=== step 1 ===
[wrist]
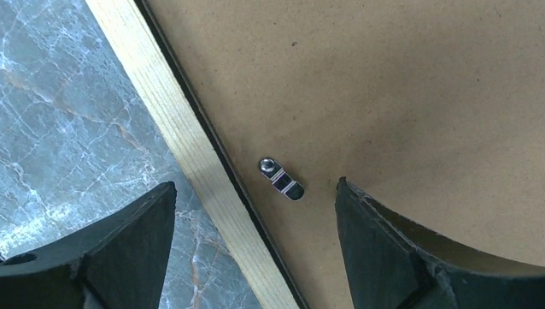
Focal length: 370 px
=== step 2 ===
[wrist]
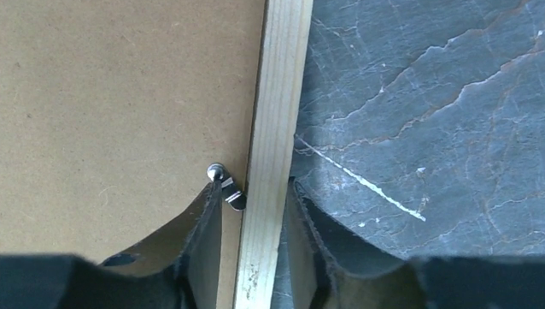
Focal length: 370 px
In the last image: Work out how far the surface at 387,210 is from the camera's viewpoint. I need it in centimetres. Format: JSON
{"estimate_cm": 16.6}

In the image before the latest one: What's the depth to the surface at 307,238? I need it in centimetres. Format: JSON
{"estimate_cm": 17.2}

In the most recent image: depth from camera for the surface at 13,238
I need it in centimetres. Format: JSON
{"estimate_cm": 17.0}

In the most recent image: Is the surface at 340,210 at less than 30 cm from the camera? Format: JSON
{"estimate": true}

